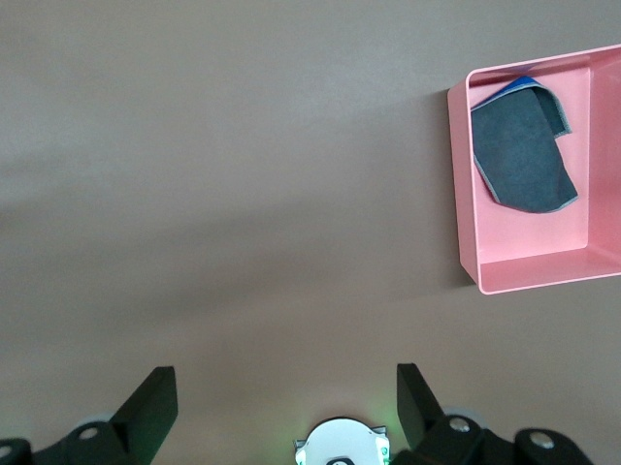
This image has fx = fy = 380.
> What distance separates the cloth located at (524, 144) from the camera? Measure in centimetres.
58.6 centimeters
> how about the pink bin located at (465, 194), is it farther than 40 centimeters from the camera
Yes
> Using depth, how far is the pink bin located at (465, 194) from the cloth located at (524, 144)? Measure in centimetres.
13.0 centimeters
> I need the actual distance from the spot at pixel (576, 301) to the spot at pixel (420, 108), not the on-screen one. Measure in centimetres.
45.0 centimeters
